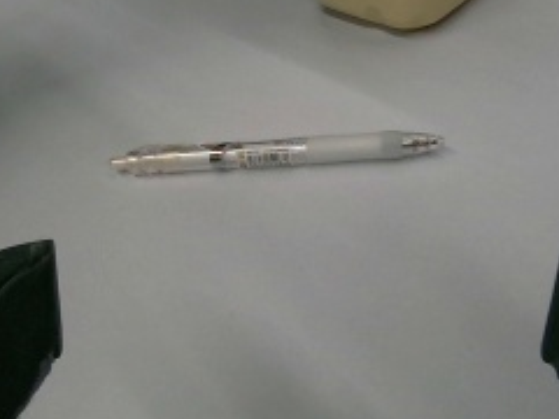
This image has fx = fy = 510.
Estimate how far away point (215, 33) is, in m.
0.30
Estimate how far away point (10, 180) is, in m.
0.27
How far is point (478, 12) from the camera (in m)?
0.25
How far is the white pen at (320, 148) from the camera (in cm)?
22.5
